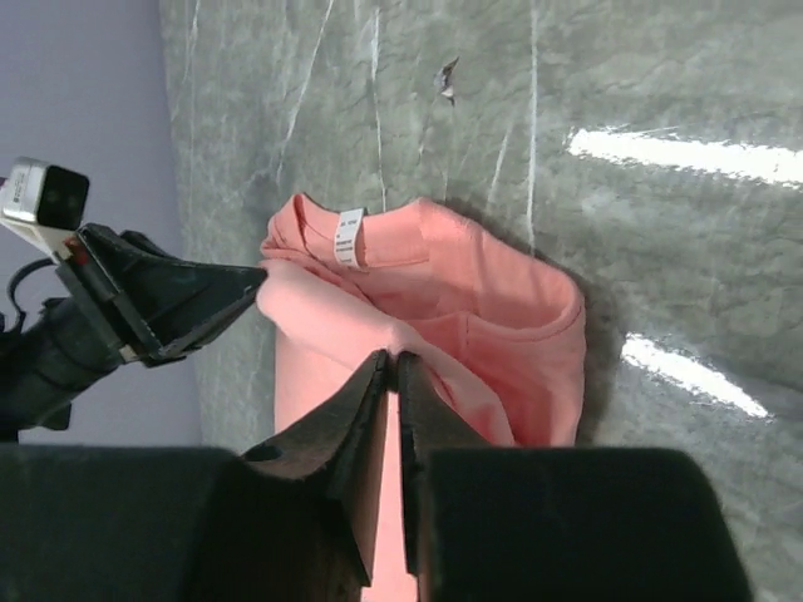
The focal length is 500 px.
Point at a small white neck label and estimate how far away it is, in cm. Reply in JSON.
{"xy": [349, 222], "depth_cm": 28.1}
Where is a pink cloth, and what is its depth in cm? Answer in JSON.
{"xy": [439, 291], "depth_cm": 21.8}
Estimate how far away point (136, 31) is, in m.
0.575
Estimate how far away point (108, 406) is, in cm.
70.4
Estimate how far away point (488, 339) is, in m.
0.181
